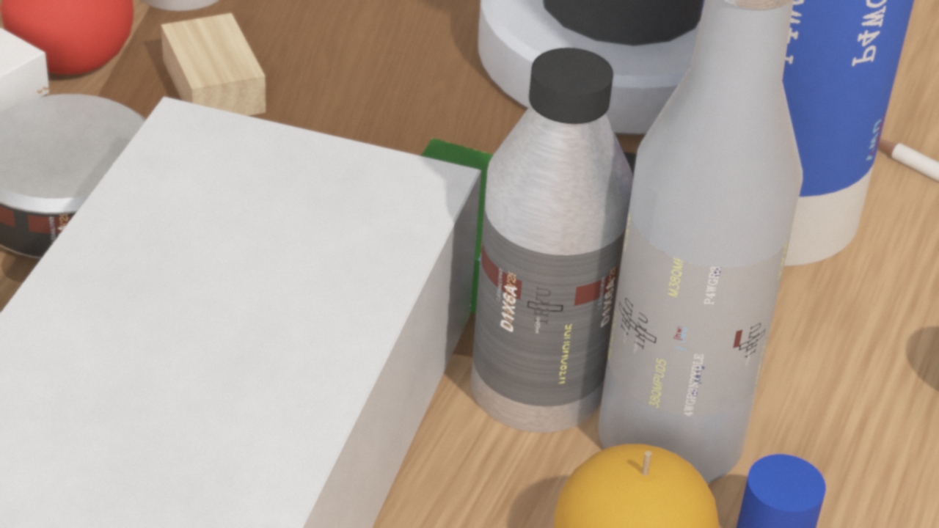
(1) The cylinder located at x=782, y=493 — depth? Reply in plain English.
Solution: The range from the camera to the cylinder located at x=782, y=493 is 70.5 centimetres.
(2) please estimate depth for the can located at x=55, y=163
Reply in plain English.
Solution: The picture puts the can located at x=55, y=163 at a depth of 82.2 centimetres.
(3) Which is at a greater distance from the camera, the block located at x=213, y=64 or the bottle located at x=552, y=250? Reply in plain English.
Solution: Between the block located at x=213, y=64 and the bottle located at x=552, y=250, the object deeper in the scene is the block.
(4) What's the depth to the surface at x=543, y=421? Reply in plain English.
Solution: The camera sees the surface at x=543, y=421 at a depth of 75.9 centimetres.
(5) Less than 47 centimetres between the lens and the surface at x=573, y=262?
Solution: nope
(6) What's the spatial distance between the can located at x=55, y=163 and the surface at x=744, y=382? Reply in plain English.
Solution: A string stretched from the can located at x=55, y=163 to the surface at x=744, y=382 would measure 31.8 centimetres.
